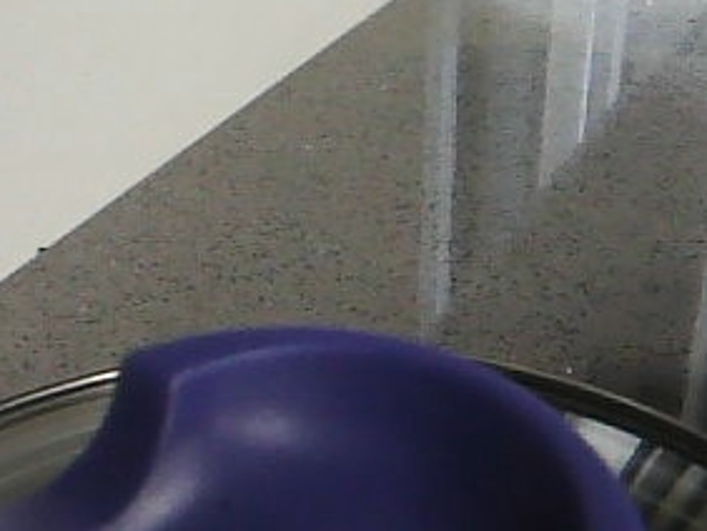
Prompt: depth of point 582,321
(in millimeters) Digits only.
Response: 452

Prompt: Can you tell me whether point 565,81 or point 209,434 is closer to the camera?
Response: point 209,434

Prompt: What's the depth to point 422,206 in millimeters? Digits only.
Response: 519

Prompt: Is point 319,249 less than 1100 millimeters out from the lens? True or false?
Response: True

